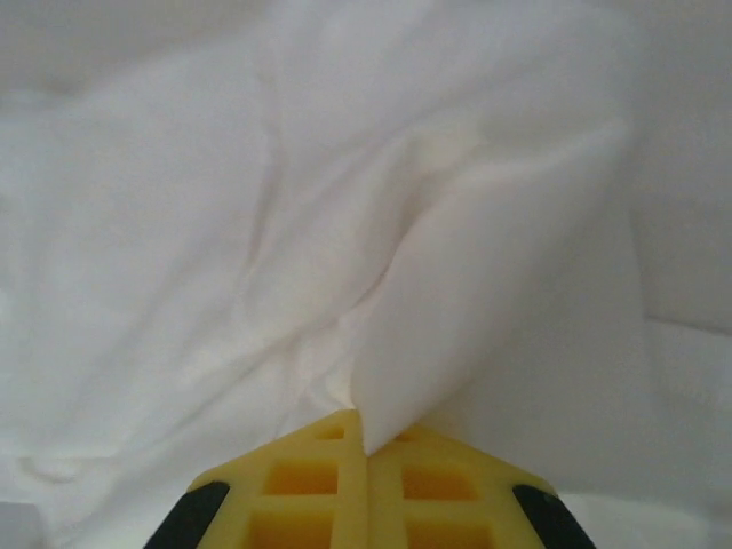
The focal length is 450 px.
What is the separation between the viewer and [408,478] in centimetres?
7.2

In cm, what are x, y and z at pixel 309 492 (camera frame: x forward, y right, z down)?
(7.4, -0.9, 3.6)

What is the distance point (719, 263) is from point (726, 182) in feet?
0.07

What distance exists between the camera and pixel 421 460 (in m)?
0.07

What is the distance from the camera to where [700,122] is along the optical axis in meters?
0.13

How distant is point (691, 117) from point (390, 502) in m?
0.14

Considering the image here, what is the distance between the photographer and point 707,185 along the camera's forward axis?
0.416 feet

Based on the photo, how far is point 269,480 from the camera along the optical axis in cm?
6.8

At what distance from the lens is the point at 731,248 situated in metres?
0.12

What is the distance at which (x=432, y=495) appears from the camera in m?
0.07

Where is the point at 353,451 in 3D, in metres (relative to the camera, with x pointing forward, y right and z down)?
(0.074, -0.002, 0.029)

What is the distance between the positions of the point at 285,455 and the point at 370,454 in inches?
0.54

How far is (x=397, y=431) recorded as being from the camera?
82mm

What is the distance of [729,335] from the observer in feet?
0.41

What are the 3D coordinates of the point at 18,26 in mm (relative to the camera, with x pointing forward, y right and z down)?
(224, -173, -124)

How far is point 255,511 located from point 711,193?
14.3cm
